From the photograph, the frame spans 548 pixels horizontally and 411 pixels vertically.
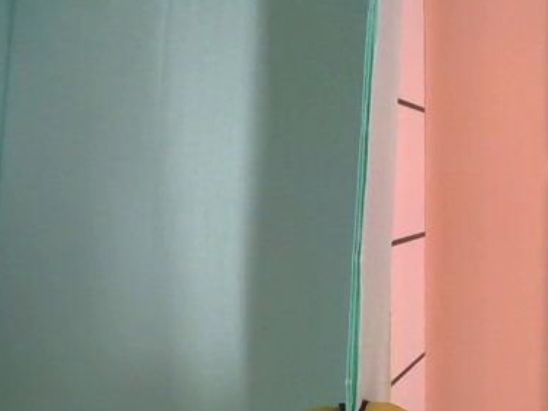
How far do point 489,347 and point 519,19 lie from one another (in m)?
0.273

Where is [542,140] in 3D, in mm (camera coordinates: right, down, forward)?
(216, -53, 443)

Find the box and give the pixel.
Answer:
(138, 241)

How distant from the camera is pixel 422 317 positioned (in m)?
0.456

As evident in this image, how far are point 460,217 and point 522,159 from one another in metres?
0.070

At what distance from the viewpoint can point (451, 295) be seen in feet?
1.582

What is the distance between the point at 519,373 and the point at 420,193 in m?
0.176

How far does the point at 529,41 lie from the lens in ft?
1.464

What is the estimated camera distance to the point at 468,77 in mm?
471

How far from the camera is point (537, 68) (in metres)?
0.444

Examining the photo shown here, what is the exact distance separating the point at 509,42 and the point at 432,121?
88 mm

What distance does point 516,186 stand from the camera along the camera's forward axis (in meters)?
0.454

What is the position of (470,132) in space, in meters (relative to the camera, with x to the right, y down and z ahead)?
(0.165, -0.061, 0.472)

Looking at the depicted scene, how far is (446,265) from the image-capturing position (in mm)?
482

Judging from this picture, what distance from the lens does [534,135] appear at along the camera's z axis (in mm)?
446
